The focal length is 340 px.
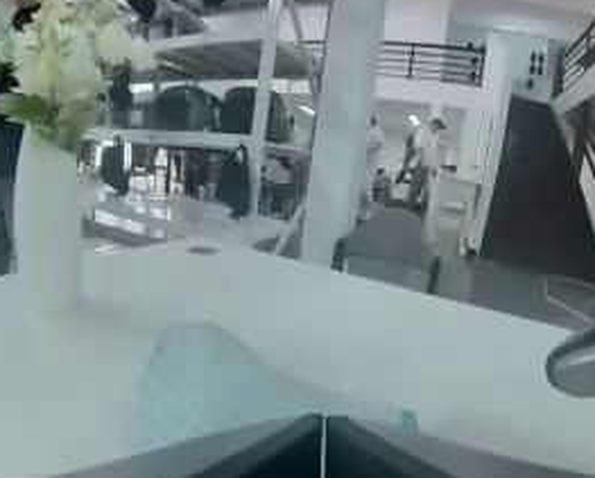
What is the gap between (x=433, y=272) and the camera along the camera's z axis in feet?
4.999

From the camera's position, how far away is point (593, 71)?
136.76 inches

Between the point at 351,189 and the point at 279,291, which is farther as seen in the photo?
the point at 351,189

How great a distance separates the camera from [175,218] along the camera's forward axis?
1.562 meters

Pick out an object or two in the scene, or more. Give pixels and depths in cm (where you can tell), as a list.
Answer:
- table (132, 334): 33.0 cm
- pouch (211, 379)

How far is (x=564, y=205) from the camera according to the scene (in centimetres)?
359.8

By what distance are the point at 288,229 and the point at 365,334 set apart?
1.322 meters

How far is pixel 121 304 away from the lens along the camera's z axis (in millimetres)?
388

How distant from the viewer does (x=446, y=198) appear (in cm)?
353.1

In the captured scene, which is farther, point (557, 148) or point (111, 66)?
point (557, 148)

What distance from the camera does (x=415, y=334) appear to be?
404 mm

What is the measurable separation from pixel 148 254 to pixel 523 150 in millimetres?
5140

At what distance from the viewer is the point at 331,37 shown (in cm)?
152.3

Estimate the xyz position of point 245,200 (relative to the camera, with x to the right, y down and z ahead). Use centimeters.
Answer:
(-20.1, -14.9, 130.6)

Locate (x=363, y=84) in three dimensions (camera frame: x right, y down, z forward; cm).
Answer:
(30.7, -73.9, 153.7)

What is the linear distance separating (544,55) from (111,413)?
7.924 m

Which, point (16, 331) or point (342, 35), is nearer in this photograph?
point (16, 331)

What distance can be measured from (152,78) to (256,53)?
3.331 feet
